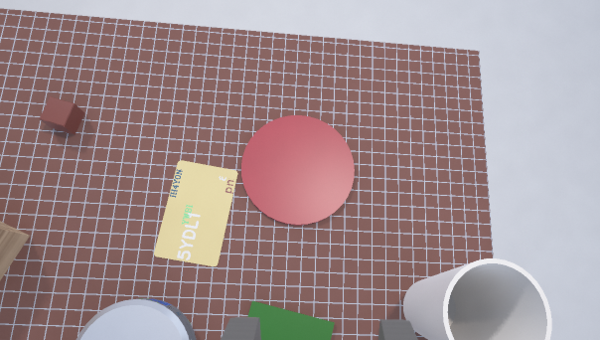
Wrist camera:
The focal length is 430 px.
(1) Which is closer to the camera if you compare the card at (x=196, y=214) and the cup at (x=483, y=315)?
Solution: the cup
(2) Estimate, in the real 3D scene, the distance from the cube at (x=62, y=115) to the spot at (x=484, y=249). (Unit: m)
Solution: 0.386 metres
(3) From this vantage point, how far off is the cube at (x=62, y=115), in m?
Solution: 0.366 metres
